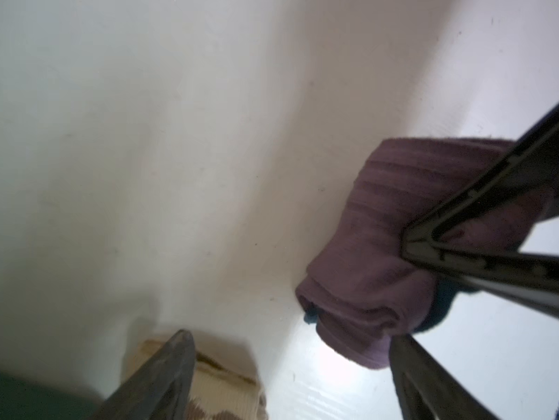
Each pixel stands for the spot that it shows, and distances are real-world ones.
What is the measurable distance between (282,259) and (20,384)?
6.29 inches

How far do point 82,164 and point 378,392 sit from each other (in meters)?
0.23

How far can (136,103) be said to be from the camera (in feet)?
0.47

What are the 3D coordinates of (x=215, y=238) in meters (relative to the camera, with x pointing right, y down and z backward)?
(-0.038, 0.016, -0.144)

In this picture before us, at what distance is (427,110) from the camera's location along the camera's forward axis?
5.86 inches

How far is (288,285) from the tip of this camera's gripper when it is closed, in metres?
0.05

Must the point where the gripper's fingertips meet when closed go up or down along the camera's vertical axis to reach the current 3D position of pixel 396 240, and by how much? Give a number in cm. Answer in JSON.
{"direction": "up", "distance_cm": 3.8}

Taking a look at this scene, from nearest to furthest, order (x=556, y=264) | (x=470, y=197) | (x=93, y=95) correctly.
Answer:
(x=556, y=264) → (x=470, y=197) → (x=93, y=95)

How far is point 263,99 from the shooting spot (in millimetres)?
145

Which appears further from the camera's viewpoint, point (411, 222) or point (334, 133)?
point (334, 133)

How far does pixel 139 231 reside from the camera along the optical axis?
0.471ft

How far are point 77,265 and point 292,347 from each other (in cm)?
13.5

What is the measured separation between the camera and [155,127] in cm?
14.4

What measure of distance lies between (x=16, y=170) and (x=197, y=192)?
0.10 meters

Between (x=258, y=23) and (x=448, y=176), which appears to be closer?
(x=448, y=176)

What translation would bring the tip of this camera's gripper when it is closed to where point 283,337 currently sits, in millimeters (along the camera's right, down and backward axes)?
(-2, 23, -52)

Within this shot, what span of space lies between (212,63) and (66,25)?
0.275 feet

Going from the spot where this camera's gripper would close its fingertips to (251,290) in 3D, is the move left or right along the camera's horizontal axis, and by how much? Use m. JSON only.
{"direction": "left", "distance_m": 0.022}

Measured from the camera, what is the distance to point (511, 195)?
0.08m

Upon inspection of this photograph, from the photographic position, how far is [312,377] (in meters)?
0.15

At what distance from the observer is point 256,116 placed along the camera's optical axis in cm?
14.5

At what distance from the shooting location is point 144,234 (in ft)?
0.47

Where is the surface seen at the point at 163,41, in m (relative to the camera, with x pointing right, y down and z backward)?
(-0.069, -0.094, -0.144)

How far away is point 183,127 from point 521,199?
0.532 ft

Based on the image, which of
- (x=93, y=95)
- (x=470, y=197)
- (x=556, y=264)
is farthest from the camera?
(x=93, y=95)

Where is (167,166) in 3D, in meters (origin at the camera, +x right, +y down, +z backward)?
(-0.066, -0.024, -0.144)

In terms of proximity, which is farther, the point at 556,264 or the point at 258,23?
the point at 258,23
